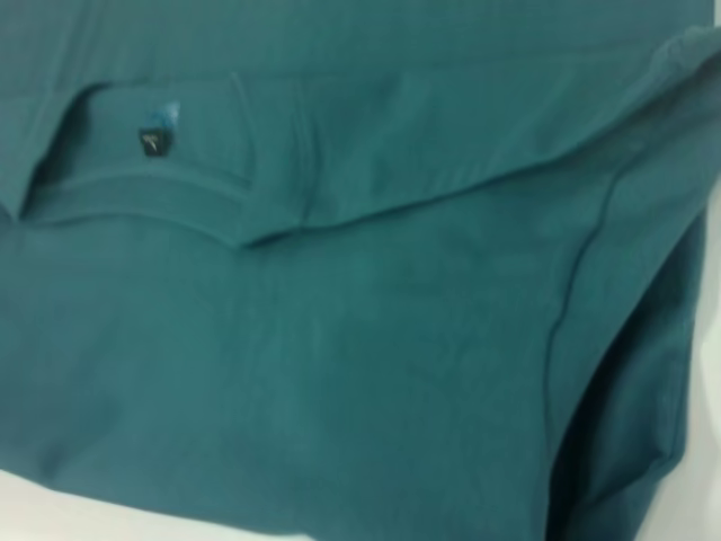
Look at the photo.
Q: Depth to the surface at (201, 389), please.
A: 11.7 in
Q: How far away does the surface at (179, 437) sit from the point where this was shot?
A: 11.6 in
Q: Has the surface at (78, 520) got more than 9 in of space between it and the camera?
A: yes
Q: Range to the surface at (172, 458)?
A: 11.5 in
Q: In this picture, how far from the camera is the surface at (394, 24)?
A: 12.9 in
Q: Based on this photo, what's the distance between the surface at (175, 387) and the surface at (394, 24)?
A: 7.7 in
